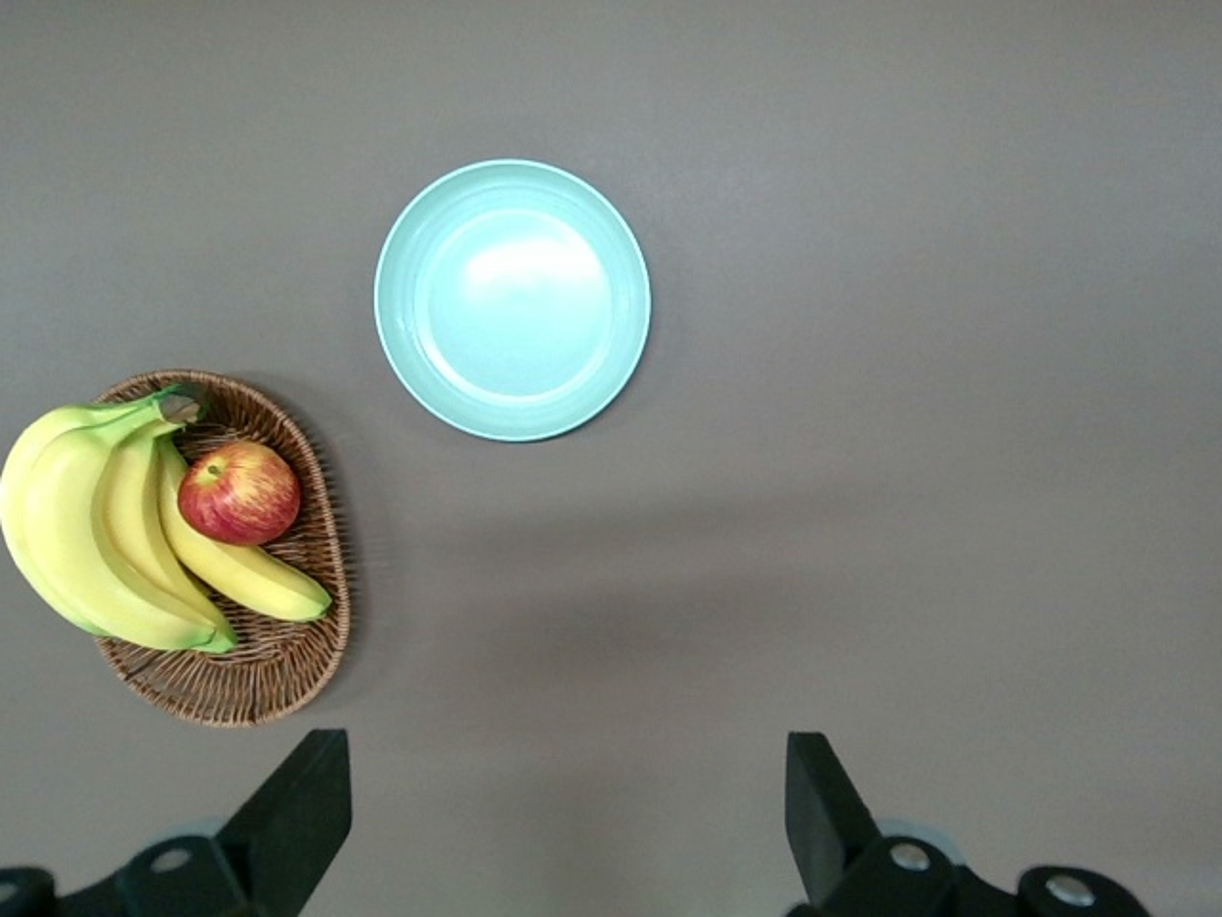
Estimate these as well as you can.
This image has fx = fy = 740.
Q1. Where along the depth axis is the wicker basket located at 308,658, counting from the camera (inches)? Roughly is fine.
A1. 23 in

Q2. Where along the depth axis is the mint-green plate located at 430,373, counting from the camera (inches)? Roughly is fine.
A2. 22 in

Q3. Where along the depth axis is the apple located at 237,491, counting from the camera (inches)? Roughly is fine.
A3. 20 in

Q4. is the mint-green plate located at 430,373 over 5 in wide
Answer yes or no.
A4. yes

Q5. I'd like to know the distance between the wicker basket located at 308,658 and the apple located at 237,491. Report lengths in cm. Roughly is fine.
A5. 15 cm

